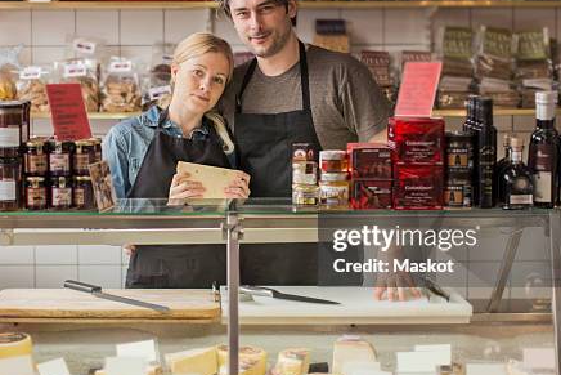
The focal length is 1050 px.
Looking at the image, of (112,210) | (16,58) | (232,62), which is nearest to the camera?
(112,210)

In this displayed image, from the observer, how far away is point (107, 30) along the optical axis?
16.9 ft

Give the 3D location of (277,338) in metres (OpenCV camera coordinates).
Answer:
(-0.01, 0.37, 2.61)

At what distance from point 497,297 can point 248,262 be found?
2.01 ft

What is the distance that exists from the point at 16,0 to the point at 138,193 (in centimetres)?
209

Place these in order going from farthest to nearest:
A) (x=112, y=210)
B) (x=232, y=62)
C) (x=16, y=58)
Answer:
(x=16, y=58)
(x=232, y=62)
(x=112, y=210)

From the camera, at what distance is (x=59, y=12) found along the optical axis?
514 cm

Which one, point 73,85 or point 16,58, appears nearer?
point 73,85

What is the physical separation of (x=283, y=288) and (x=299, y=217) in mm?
343

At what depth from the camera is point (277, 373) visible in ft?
8.49

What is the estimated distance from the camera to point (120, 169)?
3202mm

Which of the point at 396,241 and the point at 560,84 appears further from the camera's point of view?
the point at 560,84

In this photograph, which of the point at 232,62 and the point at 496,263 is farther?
the point at 232,62

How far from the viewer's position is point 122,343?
2.58 m

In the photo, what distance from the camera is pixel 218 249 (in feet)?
8.41

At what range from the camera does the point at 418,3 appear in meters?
4.87

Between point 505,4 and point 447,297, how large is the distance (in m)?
2.65

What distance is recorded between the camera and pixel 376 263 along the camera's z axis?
2439 millimetres

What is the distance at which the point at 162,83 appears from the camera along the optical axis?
4.94 metres

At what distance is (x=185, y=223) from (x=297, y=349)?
481mm

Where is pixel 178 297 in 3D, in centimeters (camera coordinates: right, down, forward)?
(-26, 28, 266)

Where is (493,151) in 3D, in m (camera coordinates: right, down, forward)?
(0.49, -0.08, 2.44)

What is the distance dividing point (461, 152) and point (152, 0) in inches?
120
